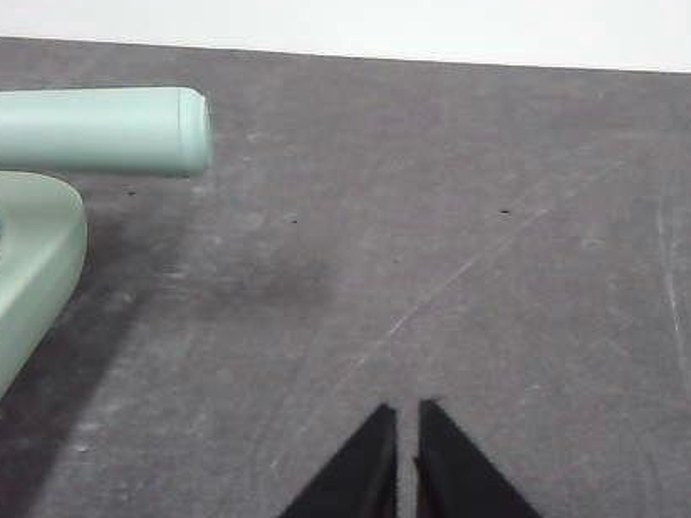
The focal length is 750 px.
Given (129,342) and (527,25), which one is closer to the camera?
(129,342)

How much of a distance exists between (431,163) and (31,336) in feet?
0.973

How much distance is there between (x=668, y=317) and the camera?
365 mm

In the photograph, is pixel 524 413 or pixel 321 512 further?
pixel 524 413

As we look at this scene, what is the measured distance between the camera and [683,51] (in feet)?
2.227

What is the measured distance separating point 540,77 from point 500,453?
46.4 cm

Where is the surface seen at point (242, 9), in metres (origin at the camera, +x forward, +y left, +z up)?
(0.702, 0.094, 0.230)

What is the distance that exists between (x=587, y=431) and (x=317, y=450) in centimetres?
10.8

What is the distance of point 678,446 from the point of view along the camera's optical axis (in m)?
0.292

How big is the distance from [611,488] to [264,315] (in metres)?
0.173

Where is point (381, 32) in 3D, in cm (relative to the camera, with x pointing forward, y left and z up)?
(70.0, -3.4, 21.1)

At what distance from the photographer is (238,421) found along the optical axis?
305mm

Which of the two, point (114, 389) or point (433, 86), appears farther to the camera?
point (433, 86)

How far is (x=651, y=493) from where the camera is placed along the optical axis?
273 millimetres

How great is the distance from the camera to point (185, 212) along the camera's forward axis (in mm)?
450

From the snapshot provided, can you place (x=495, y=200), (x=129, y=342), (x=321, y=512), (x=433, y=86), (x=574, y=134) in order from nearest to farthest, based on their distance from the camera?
(x=321, y=512), (x=129, y=342), (x=495, y=200), (x=574, y=134), (x=433, y=86)

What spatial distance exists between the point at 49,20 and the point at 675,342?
62.8cm

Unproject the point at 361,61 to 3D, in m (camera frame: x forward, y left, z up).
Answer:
(0.700, -0.015, 0.184)

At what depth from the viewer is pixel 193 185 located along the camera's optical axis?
1.567 feet

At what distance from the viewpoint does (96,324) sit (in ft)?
1.173

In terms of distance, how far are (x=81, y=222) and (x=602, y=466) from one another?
23.6cm

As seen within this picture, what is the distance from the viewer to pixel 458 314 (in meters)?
0.366

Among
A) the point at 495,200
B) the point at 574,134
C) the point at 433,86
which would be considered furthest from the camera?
the point at 433,86
